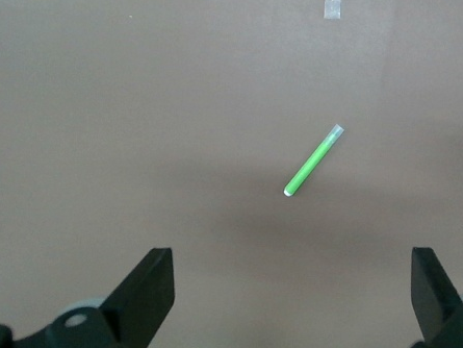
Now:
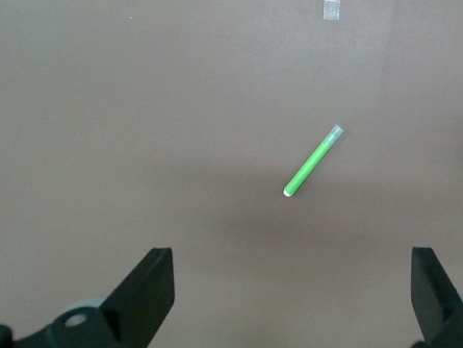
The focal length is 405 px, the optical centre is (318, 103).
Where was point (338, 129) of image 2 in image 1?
[339, 129]
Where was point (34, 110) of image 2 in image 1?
[34, 110]
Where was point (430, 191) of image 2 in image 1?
[431, 190]
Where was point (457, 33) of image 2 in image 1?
[458, 33]
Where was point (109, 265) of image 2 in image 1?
[109, 264]
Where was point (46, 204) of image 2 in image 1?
[46, 204]
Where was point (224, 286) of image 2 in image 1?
[224, 285]
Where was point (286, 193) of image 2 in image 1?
[286, 192]
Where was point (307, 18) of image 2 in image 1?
[308, 17]
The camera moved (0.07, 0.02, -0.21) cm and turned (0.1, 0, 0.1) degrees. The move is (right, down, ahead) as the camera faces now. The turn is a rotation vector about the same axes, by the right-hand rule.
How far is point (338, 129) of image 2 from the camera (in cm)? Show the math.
Same point in image 1: (339, 129)
Lens distortion: small
With the camera's turn undone = (339, 129) rotated by (-0.1, 0, -0.1) degrees = (339, 130)
Parallax in x = 339 - 338 = 1 px, too small to triangulate
Estimated depth ~ 61.1 cm
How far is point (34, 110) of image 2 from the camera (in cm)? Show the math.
Same point in image 1: (34, 110)
Lens distortion: small
With the camera's turn undone = (34, 110) rotated by (-0.1, 0, -0.1) degrees = (34, 111)
Parallax in y = 111 - 110 = 1 px, too small to triangulate
Estimated depth ~ 60.9 cm
